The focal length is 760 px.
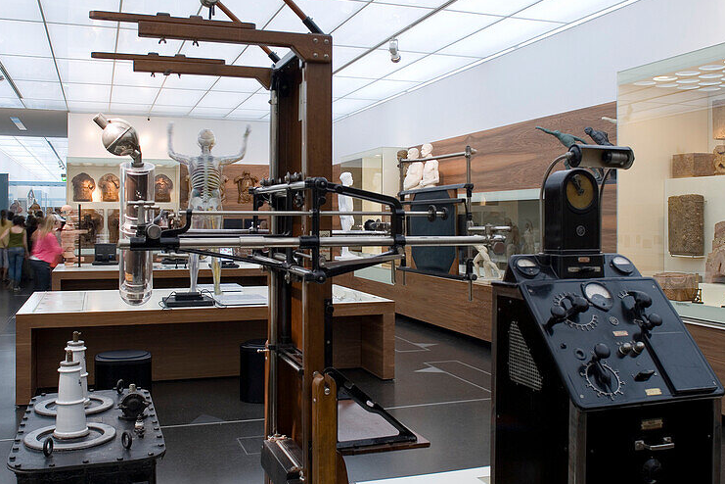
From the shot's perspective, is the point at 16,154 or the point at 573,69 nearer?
the point at 573,69

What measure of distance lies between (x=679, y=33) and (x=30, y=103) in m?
10.7

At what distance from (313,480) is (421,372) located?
4498 mm

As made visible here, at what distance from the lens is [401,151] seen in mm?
9859

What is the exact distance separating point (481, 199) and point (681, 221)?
3075 mm

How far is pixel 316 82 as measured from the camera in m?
2.30

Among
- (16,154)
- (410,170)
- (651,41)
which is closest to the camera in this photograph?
(651,41)

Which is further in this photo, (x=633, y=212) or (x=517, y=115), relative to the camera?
(x=517, y=115)

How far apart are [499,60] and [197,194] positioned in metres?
3.62

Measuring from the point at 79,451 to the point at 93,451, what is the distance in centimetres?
4

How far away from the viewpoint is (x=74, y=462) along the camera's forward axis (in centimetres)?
190

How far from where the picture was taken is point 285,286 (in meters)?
2.62

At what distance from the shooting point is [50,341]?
5846mm

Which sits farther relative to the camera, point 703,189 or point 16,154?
point 16,154

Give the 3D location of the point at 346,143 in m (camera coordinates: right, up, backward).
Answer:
(-0.28, 1.72, -13.56)

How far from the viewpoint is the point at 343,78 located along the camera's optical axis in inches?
407

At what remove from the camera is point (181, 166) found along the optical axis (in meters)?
13.2

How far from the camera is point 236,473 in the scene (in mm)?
3906

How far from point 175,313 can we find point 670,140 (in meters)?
3.78

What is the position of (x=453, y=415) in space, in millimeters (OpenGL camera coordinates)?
(616, -1176, -5118)

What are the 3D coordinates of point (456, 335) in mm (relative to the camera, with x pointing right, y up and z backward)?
(1060, -1057, -8584)

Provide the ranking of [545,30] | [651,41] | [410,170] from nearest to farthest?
[651,41] < [545,30] < [410,170]

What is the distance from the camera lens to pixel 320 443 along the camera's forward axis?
2.15 m
